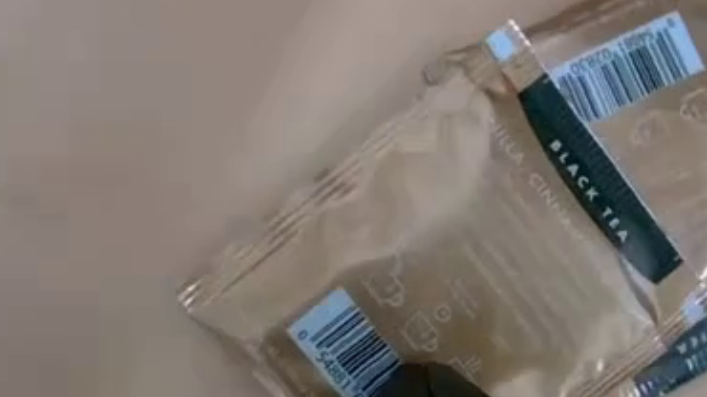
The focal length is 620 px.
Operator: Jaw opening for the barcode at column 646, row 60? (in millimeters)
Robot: roughly 11 mm
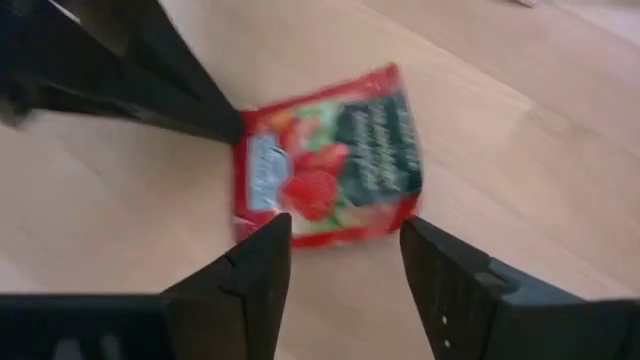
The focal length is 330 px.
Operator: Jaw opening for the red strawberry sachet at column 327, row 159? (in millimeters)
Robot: roughly 77 mm
